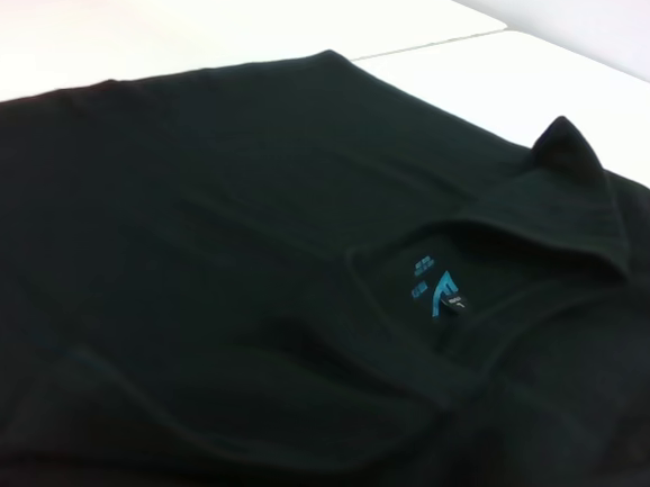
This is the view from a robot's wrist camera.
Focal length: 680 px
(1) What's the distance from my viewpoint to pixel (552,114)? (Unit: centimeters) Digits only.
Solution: 64.7
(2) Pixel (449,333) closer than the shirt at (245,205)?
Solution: Yes.
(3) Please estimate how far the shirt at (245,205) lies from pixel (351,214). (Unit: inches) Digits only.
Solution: 2.5
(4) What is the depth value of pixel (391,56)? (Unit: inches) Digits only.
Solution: 26.8
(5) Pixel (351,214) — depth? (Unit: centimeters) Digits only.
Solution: 39.9
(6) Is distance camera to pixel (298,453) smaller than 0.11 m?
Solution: No.
